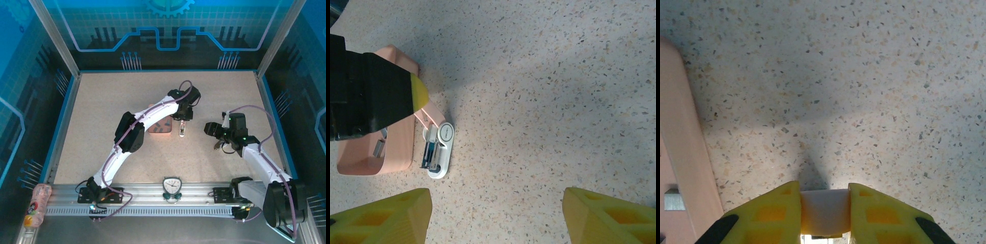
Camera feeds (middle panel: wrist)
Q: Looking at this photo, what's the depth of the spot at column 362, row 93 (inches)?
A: 5.5
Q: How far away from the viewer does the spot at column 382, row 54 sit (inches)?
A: 11.8
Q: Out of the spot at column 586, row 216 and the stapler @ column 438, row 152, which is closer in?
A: spot at column 586, row 216
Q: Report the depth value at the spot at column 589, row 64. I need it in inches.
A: 6.9
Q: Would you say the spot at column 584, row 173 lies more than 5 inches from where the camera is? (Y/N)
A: Y
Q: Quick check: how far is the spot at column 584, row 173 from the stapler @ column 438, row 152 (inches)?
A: 6.1
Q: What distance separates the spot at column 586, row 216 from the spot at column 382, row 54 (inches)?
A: 13.2
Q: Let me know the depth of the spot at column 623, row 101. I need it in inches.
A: 6.2
